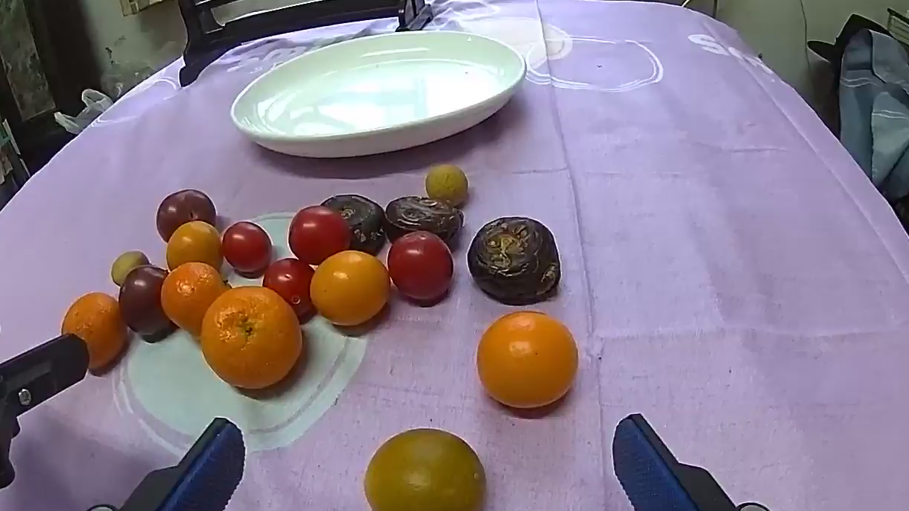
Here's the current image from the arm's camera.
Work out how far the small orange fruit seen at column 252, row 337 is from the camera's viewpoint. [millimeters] ~178 millimeters
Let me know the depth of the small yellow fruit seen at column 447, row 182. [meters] ~0.263 meters
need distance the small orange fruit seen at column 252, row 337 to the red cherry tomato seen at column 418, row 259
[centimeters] ~8.1 centimeters
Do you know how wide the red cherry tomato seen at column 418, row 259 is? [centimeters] ~3.0 centimeters
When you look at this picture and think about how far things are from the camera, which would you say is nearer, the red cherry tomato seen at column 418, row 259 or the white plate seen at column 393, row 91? The red cherry tomato
